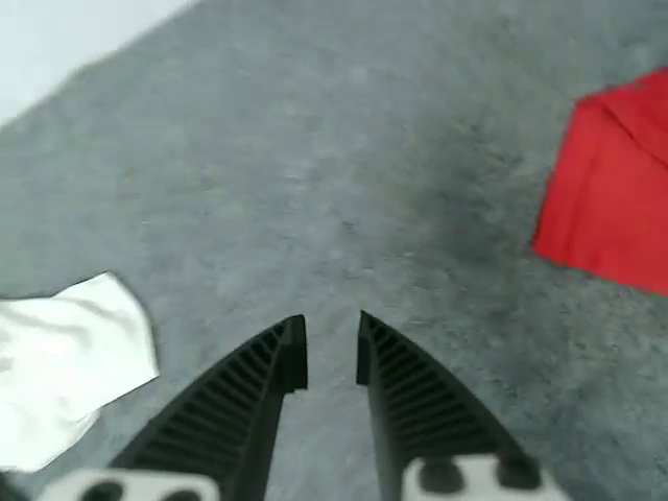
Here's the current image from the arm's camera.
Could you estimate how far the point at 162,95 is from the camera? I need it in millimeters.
404
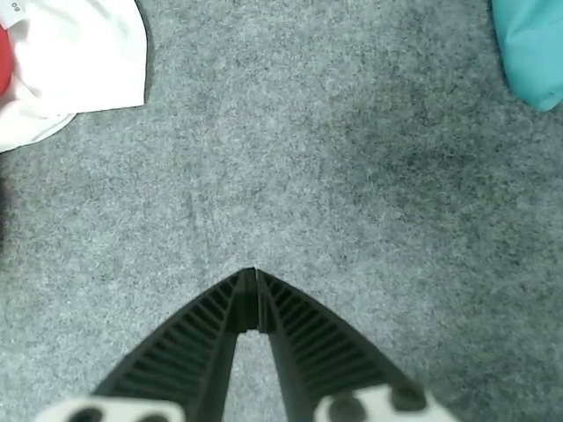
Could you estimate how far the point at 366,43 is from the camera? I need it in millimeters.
231
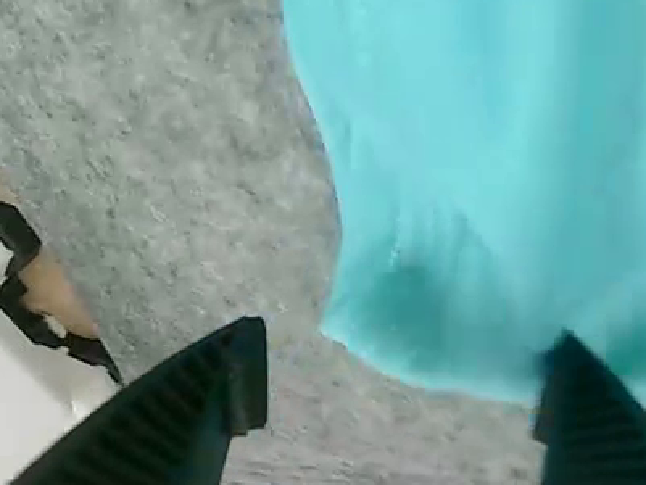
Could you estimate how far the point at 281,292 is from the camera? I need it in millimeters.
170
